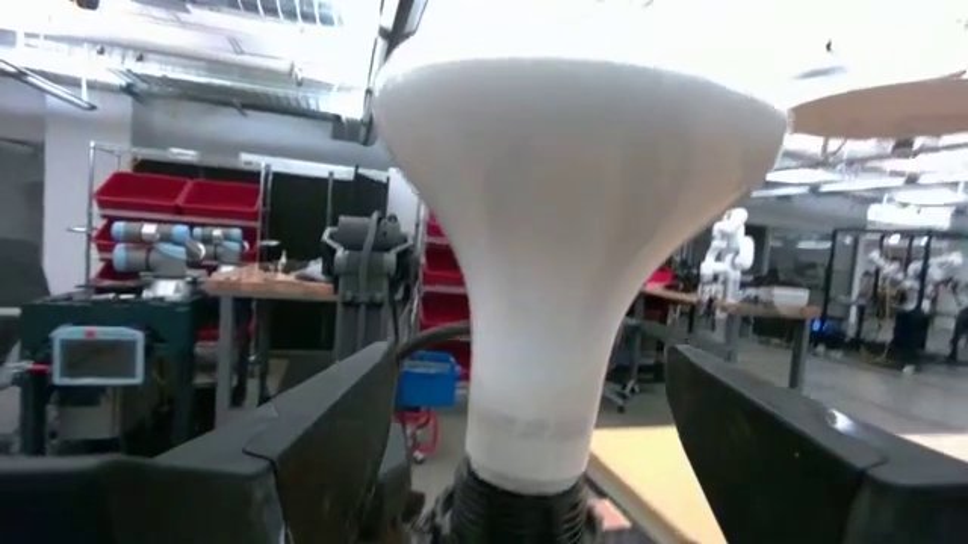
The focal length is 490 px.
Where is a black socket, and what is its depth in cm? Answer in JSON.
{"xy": [521, 506], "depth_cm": 11.3}
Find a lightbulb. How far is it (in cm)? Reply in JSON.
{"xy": [583, 259], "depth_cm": 9.8}
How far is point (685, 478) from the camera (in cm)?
82.5
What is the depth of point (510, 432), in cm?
11.2
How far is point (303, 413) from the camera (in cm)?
6.9
